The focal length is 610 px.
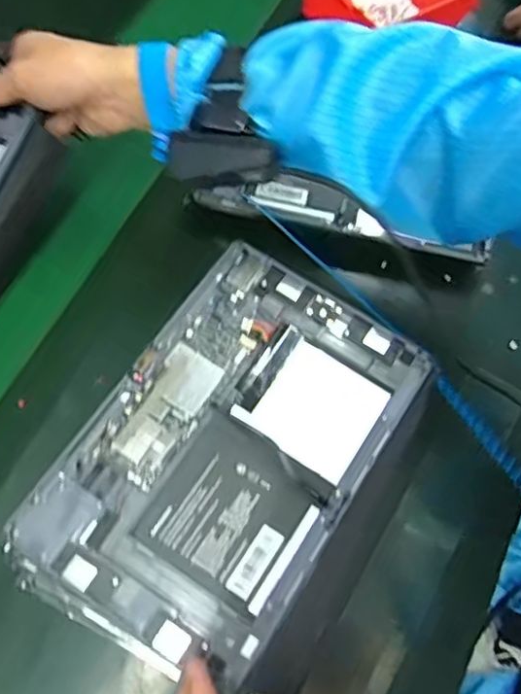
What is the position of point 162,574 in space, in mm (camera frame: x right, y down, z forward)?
(-59, 137, 359)

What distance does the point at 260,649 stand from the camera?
347 millimetres

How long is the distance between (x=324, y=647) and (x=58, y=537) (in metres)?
0.492

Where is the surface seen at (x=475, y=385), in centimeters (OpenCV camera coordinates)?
(18.3, 3.3, 52.6)

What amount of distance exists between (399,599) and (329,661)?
6.49 inches

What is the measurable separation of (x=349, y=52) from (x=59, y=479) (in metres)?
0.312

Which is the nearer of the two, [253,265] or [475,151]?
[475,151]

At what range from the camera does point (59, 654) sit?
0.410m

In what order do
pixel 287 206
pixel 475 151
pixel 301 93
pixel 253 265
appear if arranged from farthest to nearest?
1. pixel 287 206
2. pixel 253 265
3. pixel 301 93
4. pixel 475 151

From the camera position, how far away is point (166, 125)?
41.8 centimetres

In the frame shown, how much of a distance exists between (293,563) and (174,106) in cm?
30.5

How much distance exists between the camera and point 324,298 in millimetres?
440

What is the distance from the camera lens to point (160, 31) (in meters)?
1.070

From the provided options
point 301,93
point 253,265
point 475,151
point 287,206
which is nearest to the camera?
point 475,151

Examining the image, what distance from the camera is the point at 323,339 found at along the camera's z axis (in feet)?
1.413

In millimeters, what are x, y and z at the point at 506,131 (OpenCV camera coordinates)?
(131, -114, 338)

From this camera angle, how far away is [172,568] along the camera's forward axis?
361 mm

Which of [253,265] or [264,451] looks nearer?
[264,451]

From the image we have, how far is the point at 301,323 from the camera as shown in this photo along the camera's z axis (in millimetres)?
436

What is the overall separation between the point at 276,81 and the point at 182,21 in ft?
2.538

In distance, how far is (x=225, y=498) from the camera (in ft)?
1.242

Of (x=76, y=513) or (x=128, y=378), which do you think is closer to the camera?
(x=76, y=513)
